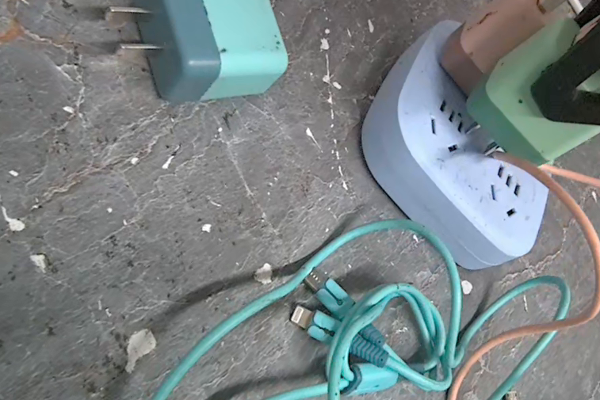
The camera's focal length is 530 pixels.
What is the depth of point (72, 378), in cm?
15.5
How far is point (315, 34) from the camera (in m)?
0.253
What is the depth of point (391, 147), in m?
0.230
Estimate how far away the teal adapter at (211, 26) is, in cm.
20.2
